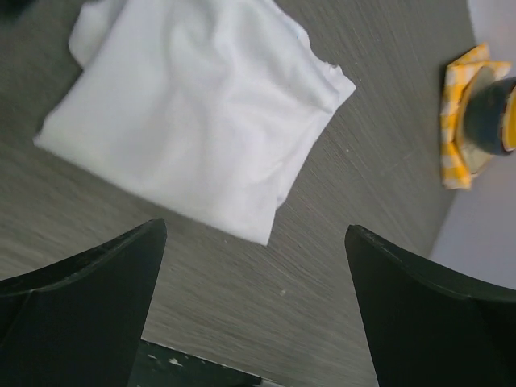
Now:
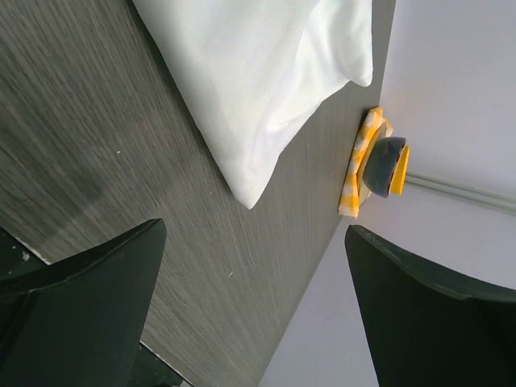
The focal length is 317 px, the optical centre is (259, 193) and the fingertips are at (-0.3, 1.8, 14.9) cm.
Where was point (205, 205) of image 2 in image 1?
[223, 253]
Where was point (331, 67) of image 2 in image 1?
[296, 106]
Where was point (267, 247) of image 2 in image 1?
[326, 257]
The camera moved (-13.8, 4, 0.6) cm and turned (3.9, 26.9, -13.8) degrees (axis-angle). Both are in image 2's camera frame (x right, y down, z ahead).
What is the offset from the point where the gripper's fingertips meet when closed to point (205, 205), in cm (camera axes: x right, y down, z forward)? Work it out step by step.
Match in image 1: (223, 253)
Lens distortion: small
Without the rotation = (223, 253) rotated by (-3.9, -26.9, 13.8) degrees = (29, 257)
Shift in x = 29 − 205 = -176 px
Pixels from centre = 29 − 259 = -230 px
Depth = (focal length × move right − pixels from centre × move ahead) ÷ shift = (317 × (-13.8) − (-230) × 0.6) ÷ (-176) = (-4374.6 − (-138)) ÷ (-176) = -4236.6 ÷ (-176) = 24.1 cm
Right of the camera = (x − centre x) × depth ÷ focal length = (205 − 259) × 24.1 ÷ 317 = -4.1 cm
Down from the camera = (y − centre y) × depth ÷ focal length = (205 − 193) × 24.1 ÷ 317 = 0.9 cm
From the fingertips = (right, down, depth) − fingertips = (-4.1, 0.9, 24.1) − (-0.3, 1.8, 14.9) = (-3.8, -0.9, 9.2) cm
Between the fingers? no
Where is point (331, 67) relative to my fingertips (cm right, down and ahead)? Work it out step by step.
Match in image 1: (296, 106)
Lens distortion: small
Without the rotation = (296, 106) rotated by (-3.9, -26.9, 13.8) degrees = (163, 119)
Shift in x = 163 − 331 = -168 px
Pixels from centre = 163 − 259 = -96 px
Depth = (focal length × move right − pixels from centre × move ahead) ÷ shift = (317 × (-13.8) − (-96) × 0.6) ÷ (-168) = (-4374.6 − (-57.6)) ÷ (-168) = -4317 ÷ (-168) = 25.7 cm
Right of the camera = (x − centre x) × depth ÷ focal length = (331 − 259) × 25.7 ÷ 317 = 5.8 cm
Down from the camera = (y − centre y) × depth ÷ focal length = (67 − 193) × 25.7 ÷ 317 = -10.2 cm
From the fingertips = (right, down, depth) − fingertips = (5.8, -10.2, 25.7) − (-0.3, 1.8, 14.9) = (6.1, -12.0, 10.8) cm
Between the fingers? no
